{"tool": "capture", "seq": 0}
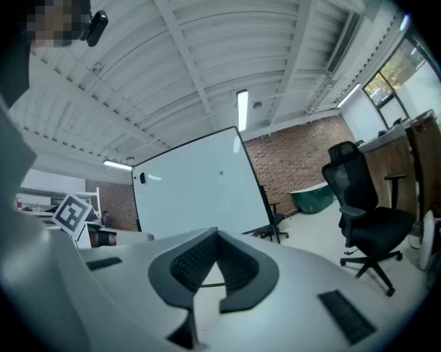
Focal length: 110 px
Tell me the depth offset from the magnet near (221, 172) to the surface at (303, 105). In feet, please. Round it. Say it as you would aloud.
Six feet
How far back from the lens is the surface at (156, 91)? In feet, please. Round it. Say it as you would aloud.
Four feet
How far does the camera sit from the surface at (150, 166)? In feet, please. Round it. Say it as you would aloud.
Three feet
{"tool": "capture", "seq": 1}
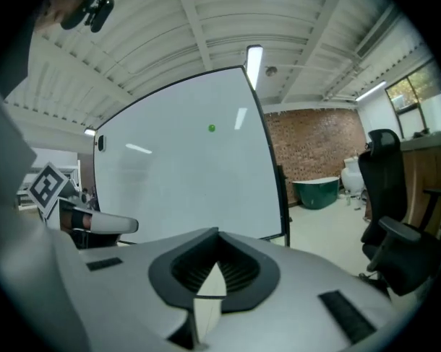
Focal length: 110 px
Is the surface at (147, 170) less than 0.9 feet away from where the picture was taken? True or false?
False
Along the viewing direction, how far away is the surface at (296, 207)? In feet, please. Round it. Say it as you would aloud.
Eight feet
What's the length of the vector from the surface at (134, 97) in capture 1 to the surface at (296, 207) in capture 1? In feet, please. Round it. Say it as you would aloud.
Fifteen feet
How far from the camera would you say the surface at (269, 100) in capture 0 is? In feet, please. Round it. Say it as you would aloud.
Eight feet
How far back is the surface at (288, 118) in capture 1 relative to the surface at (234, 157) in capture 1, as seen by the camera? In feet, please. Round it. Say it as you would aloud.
Six feet
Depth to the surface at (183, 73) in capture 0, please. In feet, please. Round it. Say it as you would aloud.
Four feet
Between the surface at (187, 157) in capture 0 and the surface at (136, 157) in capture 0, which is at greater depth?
The surface at (136, 157) in capture 0
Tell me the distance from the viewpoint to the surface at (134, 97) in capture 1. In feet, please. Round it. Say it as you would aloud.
Five feet
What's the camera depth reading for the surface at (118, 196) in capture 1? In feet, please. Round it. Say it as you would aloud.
Two feet
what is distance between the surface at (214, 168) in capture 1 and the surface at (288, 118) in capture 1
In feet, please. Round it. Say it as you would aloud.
Ten feet
